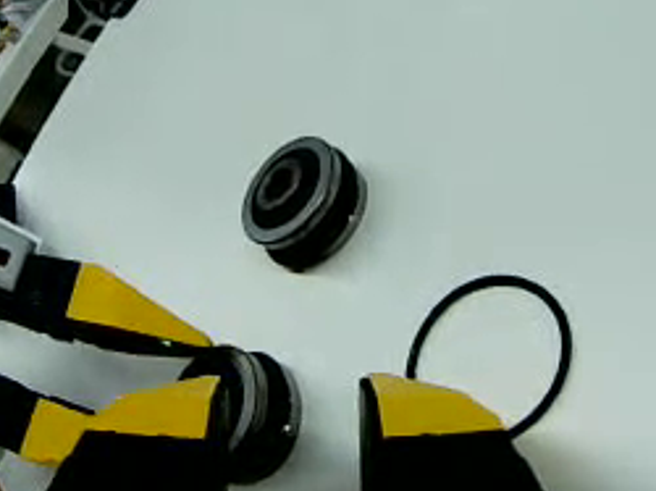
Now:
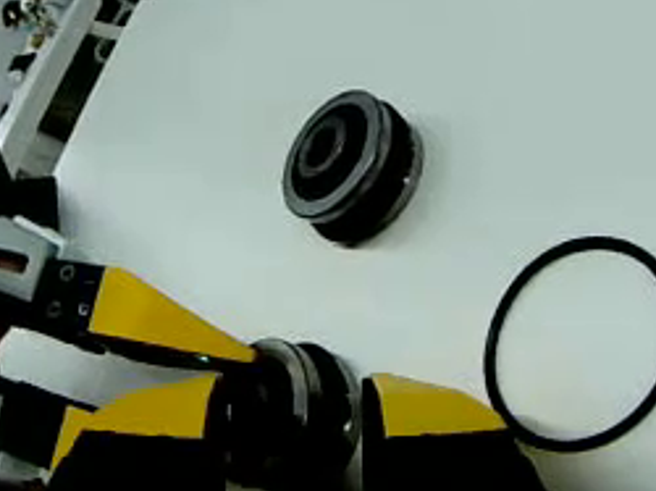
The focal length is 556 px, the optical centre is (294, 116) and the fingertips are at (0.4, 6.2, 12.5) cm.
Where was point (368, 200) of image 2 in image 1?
[317, 233]
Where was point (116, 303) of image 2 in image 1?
[91, 295]
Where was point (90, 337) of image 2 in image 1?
[66, 326]
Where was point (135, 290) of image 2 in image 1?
[109, 284]
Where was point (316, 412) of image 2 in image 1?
[264, 413]
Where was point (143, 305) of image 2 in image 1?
[116, 298]
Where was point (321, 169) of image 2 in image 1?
[277, 203]
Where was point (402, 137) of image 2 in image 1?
[350, 181]
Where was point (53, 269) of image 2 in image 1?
[32, 263]
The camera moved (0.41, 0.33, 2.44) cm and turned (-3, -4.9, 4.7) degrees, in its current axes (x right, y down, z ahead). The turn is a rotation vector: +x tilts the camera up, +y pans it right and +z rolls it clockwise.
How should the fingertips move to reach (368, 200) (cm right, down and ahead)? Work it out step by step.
Match in image 1: (317, 233)
Lens distortion: small
Without the rotation = (317, 233) rotated by (3, 4.9, -4.7) degrees = (373, 200)
Shift in x = 373 − 368 = 5 px, too small to triangulate
Depth ≈ 14.7 cm
Right of the camera = (x − centre x) × depth / focal length = (368 − 294) × 14.7 / 556 = 2.0 cm
Down from the camera = (y − centre y) × depth / focal length = (200 − 116) × 14.7 / 556 = 2.2 cm
From the fingertips = (right, down, depth) − fingertips = (2.0, 2.2, 14.7) − (0.4, 6.2, 12.5) = (1.6, -4.0, 2.2) cm
Between the fingers? no
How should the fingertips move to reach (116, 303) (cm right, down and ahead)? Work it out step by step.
Match in image 1: (91, 295)
Lens distortion: too large to triangulate
Depth ≈ 13.8 cm
Right of the camera ≈ -4.8 cm
Down from the camera ≈ 5.0 cm
From the fingertips = (right, down, depth) − fingertips = (-4.8, 5.0, 13.8) − (0.4, 6.2, 12.5) = (-5.2, -1.2, 1.3) cm
Between the fingers? no
